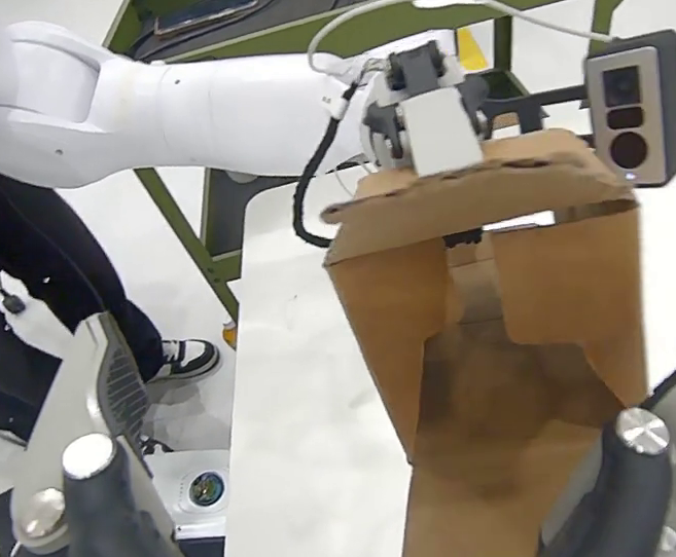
1. Find the depth of the carton @ (526, 297). Measure in millimeters.
Roughly 131 mm.
2. I want to know how far the surface at (340, 459) is from the camera. Measure in millimeters.
Roughly 431 mm.
3. Which of the surface at (247, 406) and the surface at (648, 52) is the camera farther from?
The surface at (247, 406).
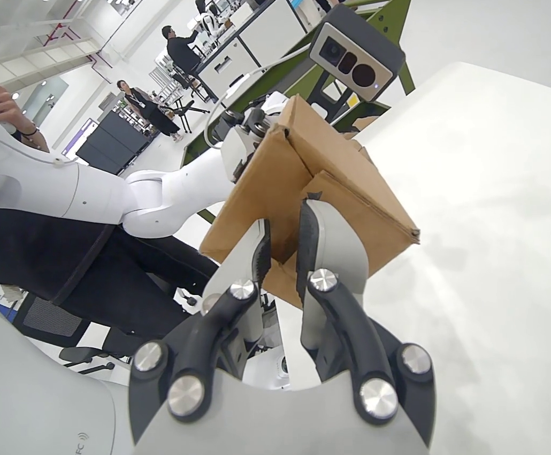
4. Find the depth of the surface at (117, 306). Measure in millimeters.
Roughly 714 mm.
5. I want to know how far the carton @ (344, 178) is from the camera. Measure in millimeters.
Roughly 127 mm.
6. Which of the surface at (422, 42) and the surface at (294, 316) is the camera farther from?
The surface at (422, 42).
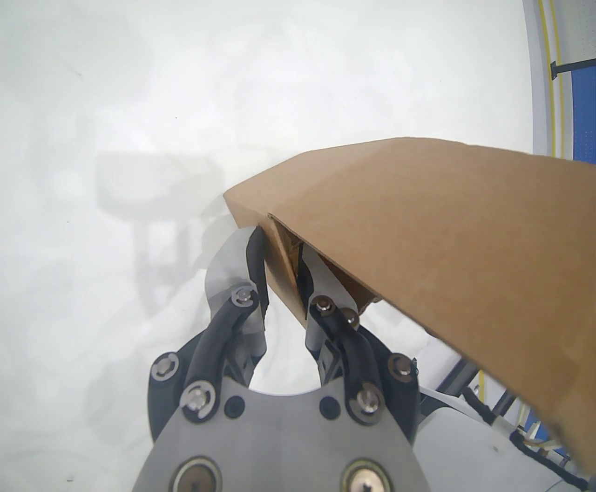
7. Find the depth of the surface at (77, 429). Measure in millimeters.
Roughly 142 mm.
8. I want to know how far the surface at (179, 46) is from the camera. Measure in millimeters.
Roughly 120 mm.
9. Which of the surface at (54, 266) and the surface at (391, 38) is the camera farther from?
The surface at (391, 38).
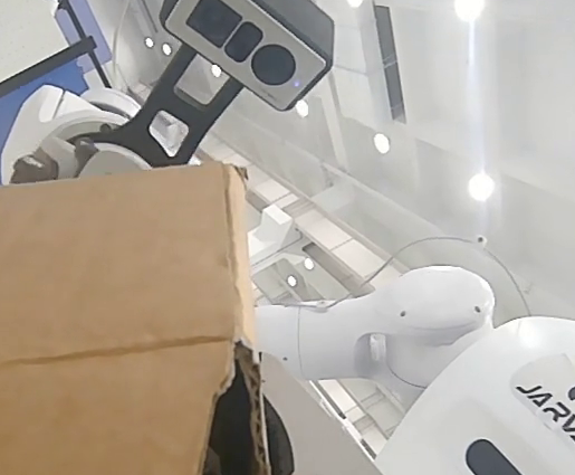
10. Find the depth of the surface at (557, 253). Measure in millimeters.
Roughly 5099 mm.
11. I want to know how far the surface at (77, 132) is from the camera. Measure in millimeters.
Roughly 311 mm.
12. Which of the surface at (437, 328) and the surface at (401, 144) is the camera farther from?
The surface at (401, 144).
